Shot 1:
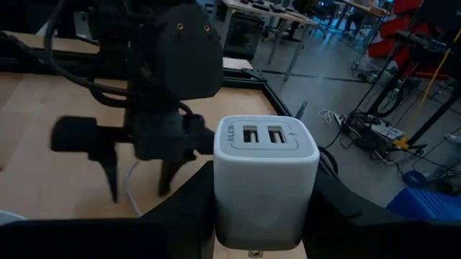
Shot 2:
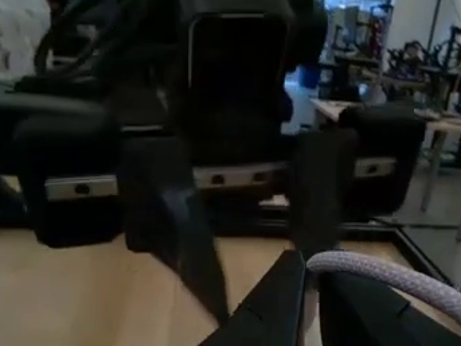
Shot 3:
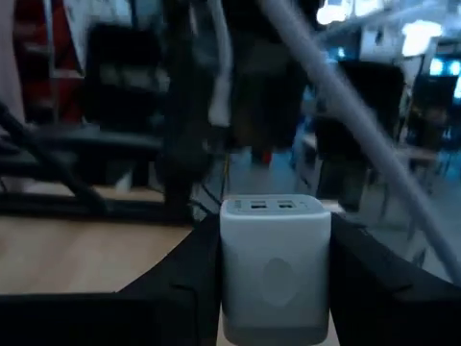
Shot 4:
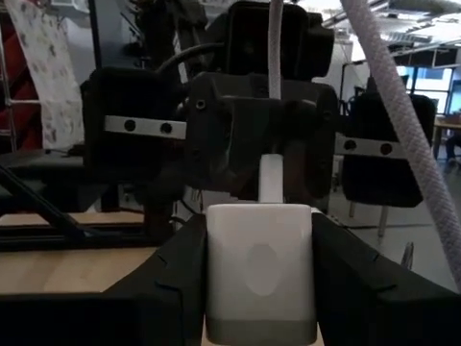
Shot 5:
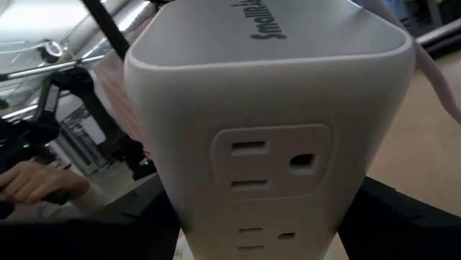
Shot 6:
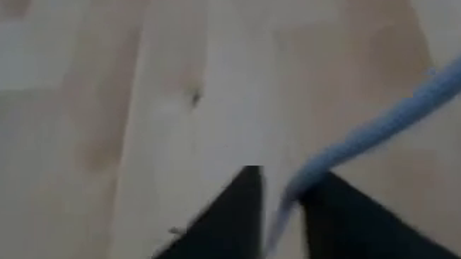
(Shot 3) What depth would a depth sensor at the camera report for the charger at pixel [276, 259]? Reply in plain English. I'd say 8.1 cm.
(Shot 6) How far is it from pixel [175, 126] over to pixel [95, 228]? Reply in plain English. It comes to 6.6 cm.
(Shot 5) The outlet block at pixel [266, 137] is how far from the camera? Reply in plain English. That's 5.5 cm.
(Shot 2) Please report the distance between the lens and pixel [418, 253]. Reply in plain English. It's roughly 53.3 cm from the lens.
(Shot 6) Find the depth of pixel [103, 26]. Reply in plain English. Looks like 29.2 cm.
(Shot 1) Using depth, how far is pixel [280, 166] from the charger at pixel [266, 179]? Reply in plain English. ~0.6 cm
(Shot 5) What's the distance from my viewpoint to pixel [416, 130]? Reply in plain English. Looks like 30.2 cm.
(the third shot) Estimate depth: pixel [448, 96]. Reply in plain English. Estimated at 343.2 cm.
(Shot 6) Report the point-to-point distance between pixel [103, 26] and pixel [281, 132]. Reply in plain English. They're about 13.9 cm apart.
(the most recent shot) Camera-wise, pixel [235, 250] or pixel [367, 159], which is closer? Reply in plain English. pixel [235, 250]
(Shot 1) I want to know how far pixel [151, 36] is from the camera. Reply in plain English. Close to 18.8 cm.
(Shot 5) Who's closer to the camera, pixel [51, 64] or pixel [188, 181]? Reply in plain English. Pixel [188, 181] sits closer.
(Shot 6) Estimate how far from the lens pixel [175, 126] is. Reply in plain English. I'd estimate 24.7 cm.
